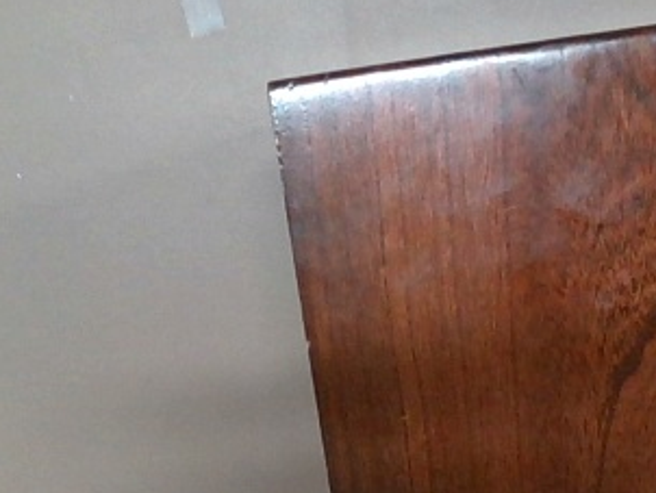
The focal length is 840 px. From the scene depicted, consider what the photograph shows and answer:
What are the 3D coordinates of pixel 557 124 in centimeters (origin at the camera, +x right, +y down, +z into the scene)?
(9.5, -5.0, 34.8)

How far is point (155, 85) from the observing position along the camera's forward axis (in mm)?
562

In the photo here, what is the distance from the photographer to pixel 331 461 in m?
0.367

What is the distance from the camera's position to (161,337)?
0.579m

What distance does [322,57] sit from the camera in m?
0.554

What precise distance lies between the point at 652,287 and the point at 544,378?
60 mm

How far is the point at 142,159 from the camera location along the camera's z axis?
1.861 feet

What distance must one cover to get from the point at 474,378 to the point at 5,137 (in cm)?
37.2

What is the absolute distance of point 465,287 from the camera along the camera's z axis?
14.03 inches

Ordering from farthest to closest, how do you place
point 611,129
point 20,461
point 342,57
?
point 20,461
point 342,57
point 611,129

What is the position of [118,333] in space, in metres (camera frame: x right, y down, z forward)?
(-0.143, 0.060, 0.580)

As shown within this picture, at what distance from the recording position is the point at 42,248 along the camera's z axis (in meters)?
0.577

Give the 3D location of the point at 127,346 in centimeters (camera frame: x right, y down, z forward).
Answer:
(-13.8, 6.9, 58.1)

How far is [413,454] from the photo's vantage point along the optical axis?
364mm

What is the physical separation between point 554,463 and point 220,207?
294 millimetres

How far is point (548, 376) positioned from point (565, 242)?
0.192 ft

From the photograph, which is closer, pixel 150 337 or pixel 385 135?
pixel 385 135

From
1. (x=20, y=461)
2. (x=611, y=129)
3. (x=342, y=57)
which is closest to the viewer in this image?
(x=611, y=129)

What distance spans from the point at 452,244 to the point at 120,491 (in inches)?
13.97

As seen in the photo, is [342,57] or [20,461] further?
[20,461]

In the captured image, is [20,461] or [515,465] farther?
[20,461]

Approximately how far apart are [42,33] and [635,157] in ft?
1.293

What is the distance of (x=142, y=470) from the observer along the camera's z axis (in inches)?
23.19
